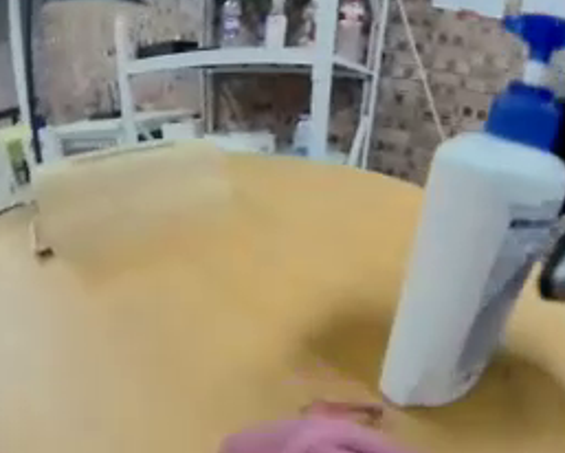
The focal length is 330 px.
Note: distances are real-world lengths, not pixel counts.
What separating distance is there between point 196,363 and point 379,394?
0.381ft

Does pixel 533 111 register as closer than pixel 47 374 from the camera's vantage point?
Yes

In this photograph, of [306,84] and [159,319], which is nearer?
[159,319]

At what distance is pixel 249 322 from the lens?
235 mm

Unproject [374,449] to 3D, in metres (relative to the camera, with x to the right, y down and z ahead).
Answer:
(0.027, 0.065, 0.080)

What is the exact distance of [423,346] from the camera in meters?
0.143

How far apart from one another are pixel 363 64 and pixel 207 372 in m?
1.576

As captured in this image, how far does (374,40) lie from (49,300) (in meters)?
1.593

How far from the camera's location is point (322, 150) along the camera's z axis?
116.9 centimetres

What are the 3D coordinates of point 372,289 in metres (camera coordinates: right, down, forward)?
(0.078, 0.052, 0.279)

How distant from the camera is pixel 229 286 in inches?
11.00

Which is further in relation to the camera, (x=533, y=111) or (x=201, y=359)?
(x=201, y=359)

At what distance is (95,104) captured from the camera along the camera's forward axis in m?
2.417

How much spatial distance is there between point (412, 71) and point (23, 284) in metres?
1.603

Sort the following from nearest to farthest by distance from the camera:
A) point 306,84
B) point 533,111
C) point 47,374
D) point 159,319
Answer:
point 533,111
point 47,374
point 159,319
point 306,84

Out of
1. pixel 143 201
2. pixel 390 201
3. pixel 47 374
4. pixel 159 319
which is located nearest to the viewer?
pixel 47 374

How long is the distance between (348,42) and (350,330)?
56.92 inches

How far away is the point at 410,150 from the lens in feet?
5.095

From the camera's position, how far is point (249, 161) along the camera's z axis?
74.8 cm

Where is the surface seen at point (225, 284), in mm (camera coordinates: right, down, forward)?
(-49, 48, 282)

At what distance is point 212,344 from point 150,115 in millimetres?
1957

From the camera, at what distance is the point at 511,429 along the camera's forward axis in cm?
13.8

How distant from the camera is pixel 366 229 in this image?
0.406 m
